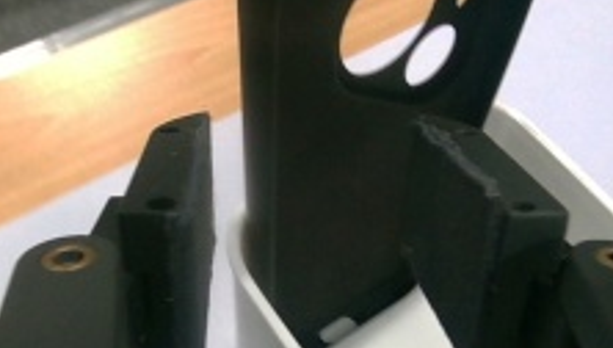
depth reading for the spot at x=514, y=1 - 15.2 centimeters
est. distance the spot at x=368, y=131 to the case at pixel x=338, y=122 - 1.4 centimeters
real distance the spot at x=307, y=222 to the spot at x=260, y=178 - 2.8 centimeters
the case at pixel x=338, y=122 distance from lens - 14.0 centimeters
the spot at x=307, y=222 observed depth - 15.7 centimeters
the spot at x=260, y=178 camera distance - 13.4 centimeters
distance camera to the spot at x=225, y=15 - 35.9 centimeters
